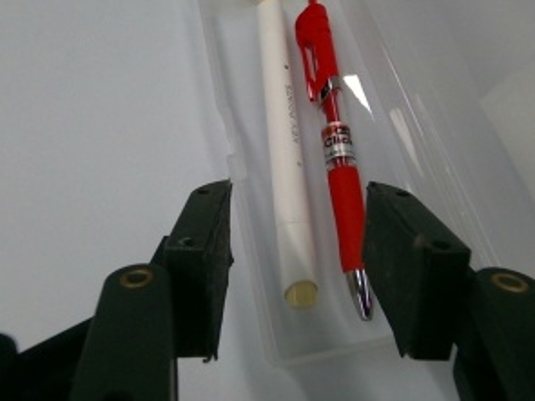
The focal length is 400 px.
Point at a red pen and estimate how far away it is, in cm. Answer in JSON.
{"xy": [314, 31], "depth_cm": 17.6}
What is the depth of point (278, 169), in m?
0.15
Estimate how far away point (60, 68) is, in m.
0.20
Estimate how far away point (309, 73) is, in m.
0.17
